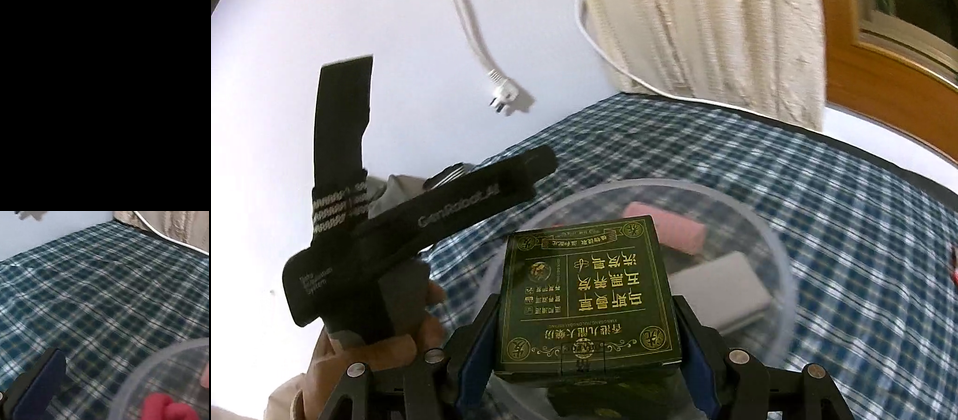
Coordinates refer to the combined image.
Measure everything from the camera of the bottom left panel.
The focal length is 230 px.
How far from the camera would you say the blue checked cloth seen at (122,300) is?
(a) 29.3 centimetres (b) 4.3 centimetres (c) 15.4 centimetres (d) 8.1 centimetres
a
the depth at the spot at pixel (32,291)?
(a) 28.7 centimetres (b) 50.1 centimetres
a
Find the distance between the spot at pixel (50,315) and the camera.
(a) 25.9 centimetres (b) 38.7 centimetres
a
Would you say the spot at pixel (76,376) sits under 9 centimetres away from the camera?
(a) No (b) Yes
a
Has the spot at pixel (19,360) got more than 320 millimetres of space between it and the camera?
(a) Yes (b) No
b
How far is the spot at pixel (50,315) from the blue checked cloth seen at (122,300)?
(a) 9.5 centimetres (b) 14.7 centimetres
a
